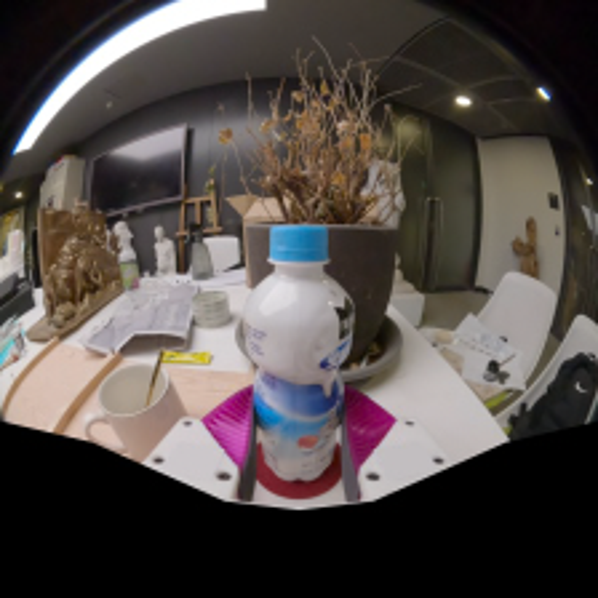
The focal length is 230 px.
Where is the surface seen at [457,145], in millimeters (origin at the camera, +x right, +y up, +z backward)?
(2407, 2328, -2299)

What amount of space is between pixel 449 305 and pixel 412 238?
1.031 m

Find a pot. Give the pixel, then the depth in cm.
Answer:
(361, 281), 26.7 cm

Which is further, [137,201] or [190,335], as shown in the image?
[137,201]

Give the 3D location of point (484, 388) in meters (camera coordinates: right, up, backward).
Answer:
(0.629, -0.310, -0.554)

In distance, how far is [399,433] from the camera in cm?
8.3

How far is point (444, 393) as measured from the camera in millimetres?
259

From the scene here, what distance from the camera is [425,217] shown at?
2699 millimetres

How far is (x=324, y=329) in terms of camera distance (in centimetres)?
9.4

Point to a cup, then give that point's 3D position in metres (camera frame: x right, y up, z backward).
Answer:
[129, 407], at (-0.189, -0.121, -0.181)

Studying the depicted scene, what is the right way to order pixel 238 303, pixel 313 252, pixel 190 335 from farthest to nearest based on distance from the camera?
pixel 238 303 → pixel 190 335 → pixel 313 252

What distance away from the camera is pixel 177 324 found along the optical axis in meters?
0.422

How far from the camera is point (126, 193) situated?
189.1 cm

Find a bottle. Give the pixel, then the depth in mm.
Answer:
[294,343], 93 mm

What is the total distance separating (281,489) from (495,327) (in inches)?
46.12

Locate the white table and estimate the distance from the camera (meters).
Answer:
(428, 388), 0.275 meters

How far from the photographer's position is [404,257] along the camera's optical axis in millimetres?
2914

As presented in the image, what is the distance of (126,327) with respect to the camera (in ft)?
1.392

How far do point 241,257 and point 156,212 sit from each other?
4.614 ft

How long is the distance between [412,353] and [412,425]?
0.311 metres

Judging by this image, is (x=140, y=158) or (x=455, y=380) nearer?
(x=455, y=380)
